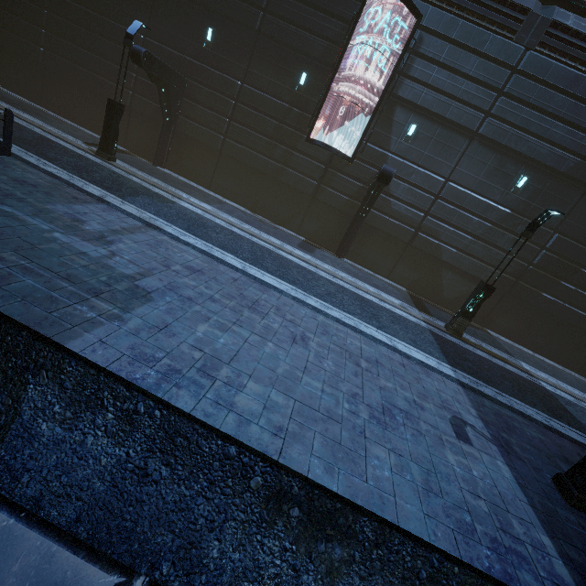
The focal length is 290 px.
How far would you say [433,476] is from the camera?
4582mm

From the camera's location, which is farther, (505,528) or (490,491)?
(490,491)

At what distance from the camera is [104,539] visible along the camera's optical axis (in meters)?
3.10

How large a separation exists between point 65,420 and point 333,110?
55.4ft

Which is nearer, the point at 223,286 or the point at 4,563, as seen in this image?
the point at 4,563

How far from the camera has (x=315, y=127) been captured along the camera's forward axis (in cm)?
1553

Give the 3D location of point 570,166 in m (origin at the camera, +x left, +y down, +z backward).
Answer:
(-13.17, -6.01, -13.88)

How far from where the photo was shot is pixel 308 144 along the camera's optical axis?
15.8m

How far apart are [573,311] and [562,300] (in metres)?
0.76

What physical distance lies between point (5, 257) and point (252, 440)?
195 inches

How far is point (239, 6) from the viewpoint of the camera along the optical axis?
14.6 m

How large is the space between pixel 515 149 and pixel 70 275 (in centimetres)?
1839

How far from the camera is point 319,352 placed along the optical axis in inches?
252

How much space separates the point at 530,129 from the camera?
13.8 metres

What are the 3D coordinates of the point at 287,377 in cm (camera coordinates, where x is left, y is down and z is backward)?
(9, 150, -519)

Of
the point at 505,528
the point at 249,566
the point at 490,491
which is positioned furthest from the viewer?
the point at 490,491

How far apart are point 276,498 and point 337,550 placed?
3.04 feet

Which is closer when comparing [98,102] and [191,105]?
[191,105]

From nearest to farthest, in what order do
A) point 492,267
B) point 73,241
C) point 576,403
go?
point 73,241 → point 576,403 → point 492,267

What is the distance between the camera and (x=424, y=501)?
161 inches

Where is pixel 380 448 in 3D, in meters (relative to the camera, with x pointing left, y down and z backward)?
(-1.38, 2.45, -4.63)

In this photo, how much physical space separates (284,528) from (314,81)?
18.0 m

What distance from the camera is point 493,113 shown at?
13891mm
